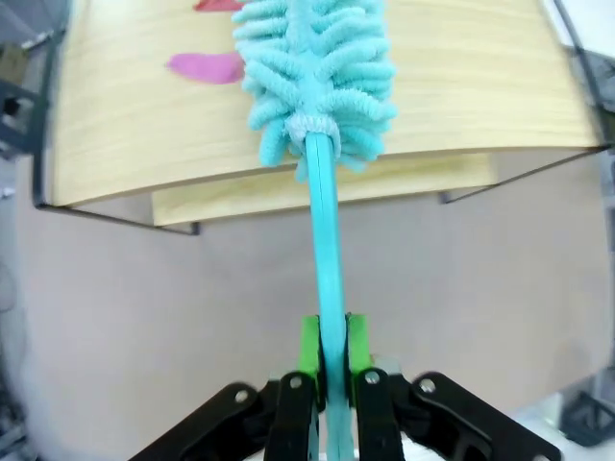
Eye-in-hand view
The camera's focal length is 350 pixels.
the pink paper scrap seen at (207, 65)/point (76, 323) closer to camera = pink paper scrap seen at (207, 65)
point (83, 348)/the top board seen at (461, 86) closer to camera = top board seen at (461, 86)
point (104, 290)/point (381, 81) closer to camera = point (381, 81)
